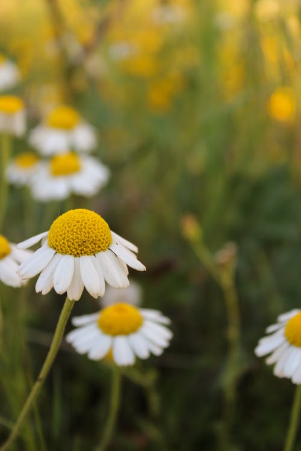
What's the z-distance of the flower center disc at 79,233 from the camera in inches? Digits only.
7.9
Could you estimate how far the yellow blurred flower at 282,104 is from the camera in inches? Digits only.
17.8
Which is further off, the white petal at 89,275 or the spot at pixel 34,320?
spot at pixel 34,320
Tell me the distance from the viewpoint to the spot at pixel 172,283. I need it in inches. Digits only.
13.8
